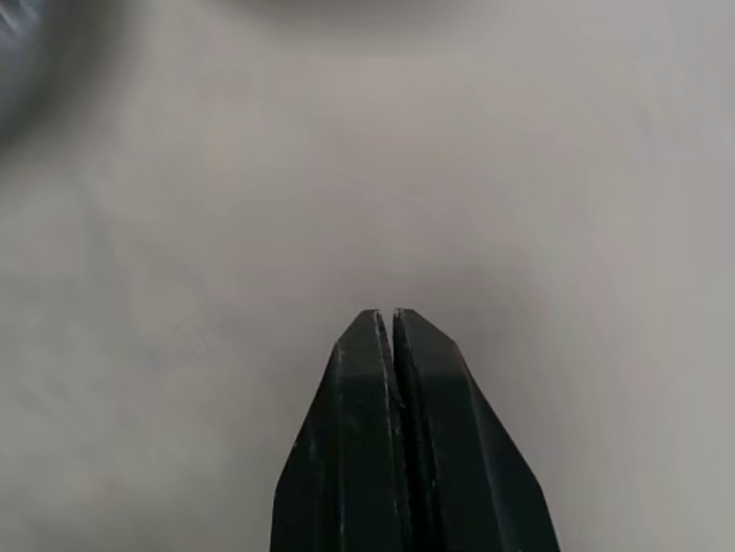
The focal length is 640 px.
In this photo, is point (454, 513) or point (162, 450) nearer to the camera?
point (454, 513)

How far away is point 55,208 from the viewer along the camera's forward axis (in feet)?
0.355

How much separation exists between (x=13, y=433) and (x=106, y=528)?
2.1cm

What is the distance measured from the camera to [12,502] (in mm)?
94

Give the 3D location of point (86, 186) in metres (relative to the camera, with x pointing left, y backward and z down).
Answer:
(0.050, -0.111, -0.016)

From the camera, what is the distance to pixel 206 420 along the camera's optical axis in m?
0.107

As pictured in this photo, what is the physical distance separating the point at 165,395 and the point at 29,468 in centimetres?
2.3

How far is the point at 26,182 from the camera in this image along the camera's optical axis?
0.352 ft

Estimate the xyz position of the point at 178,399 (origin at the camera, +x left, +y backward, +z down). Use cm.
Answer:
(3.2, -10.7, 2.1)

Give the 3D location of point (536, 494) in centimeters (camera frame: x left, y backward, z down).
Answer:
(-1.7, -7.0, 2.3)

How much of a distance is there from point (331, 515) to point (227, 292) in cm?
5.9

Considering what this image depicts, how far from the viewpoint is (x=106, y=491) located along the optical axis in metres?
0.099

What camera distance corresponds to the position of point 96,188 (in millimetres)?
111

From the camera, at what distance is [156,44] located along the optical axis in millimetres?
123

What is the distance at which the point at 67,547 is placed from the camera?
95 millimetres

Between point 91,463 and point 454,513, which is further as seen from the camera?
point 91,463

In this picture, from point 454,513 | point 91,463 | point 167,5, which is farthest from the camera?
point 167,5

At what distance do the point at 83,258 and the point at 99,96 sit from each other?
0.032 meters

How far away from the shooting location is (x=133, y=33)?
121 mm

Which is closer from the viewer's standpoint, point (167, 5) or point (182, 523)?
point (182, 523)

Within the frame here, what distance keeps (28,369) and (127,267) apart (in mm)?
23

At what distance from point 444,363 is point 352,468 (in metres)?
0.020

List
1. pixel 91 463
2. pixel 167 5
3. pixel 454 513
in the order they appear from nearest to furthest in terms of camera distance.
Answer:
pixel 454 513 < pixel 91 463 < pixel 167 5
